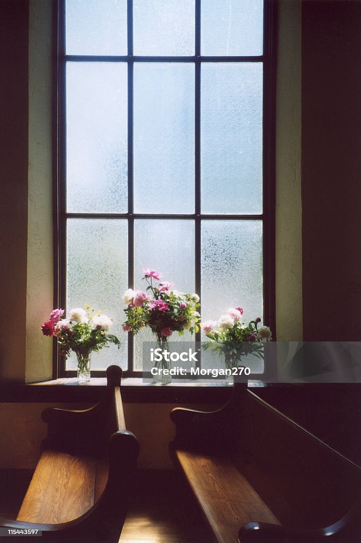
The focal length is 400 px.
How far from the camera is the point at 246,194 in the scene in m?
3.22

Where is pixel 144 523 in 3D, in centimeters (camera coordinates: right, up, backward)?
(-21, -146, -230)

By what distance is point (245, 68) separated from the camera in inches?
126

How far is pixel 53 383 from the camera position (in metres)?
2.88

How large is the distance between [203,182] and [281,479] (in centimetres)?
222

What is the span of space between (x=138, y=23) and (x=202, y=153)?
3.82 feet

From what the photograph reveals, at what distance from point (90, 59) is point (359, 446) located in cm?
325

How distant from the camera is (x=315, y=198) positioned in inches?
114

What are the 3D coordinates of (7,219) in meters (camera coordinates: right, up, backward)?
(-1.25, 0.37, -2.86)

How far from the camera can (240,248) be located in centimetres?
321

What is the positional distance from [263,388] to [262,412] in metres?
0.68

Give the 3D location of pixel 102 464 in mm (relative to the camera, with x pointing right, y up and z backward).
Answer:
(-444, -1093, -2236)

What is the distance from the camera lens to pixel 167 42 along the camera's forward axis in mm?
3201

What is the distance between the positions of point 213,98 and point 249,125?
36 cm

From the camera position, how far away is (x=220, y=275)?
320 centimetres

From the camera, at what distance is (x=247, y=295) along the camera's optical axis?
10.5 feet

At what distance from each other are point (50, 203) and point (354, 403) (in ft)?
8.28

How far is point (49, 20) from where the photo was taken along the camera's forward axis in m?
3.10
